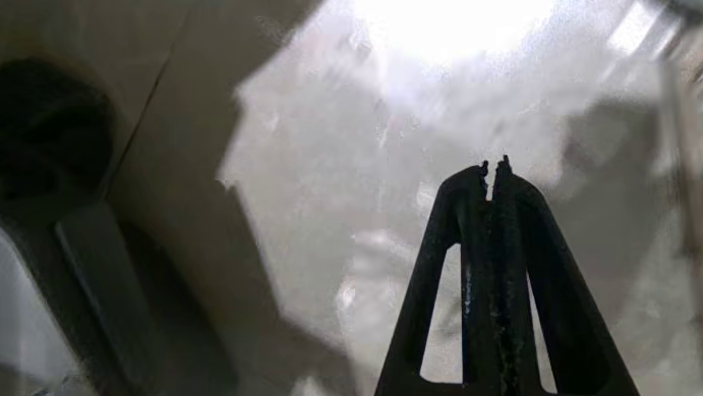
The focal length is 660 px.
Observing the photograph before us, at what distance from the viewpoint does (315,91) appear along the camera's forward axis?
0.541 meters

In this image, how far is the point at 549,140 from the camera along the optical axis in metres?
0.504

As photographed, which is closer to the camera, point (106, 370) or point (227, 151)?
point (106, 370)

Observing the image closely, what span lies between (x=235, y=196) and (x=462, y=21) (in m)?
0.239

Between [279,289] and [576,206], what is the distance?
0.867ft

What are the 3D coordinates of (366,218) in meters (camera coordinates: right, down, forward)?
(0.014, 0.017, 0.553)

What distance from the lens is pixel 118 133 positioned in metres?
0.589

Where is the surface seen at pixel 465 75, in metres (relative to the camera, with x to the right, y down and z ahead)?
(0.090, -0.096, 0.510)

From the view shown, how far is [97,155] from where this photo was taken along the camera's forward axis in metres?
0.560

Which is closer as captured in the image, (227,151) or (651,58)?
(651,58)

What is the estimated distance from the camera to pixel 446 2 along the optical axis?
0.502 metres

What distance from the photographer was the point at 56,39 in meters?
0.586

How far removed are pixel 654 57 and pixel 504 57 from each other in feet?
0.368

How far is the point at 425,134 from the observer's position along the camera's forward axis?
527 mm

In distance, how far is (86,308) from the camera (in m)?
0.375

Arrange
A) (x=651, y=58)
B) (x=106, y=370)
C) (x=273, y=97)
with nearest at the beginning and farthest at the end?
(x=106, y=370), (x=651, y=58), (x=273, y=97)

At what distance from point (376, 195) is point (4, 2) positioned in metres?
0.355

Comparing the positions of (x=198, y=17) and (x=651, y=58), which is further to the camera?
(x=198, y=17)

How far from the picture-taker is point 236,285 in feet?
1.946

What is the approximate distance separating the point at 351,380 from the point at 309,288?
0.093m

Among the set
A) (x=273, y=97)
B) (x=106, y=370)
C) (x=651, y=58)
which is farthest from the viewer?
(x=273, y=97)

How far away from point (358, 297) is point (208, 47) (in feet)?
0.796

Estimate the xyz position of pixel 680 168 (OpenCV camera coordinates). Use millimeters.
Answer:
(251, -23, 476)
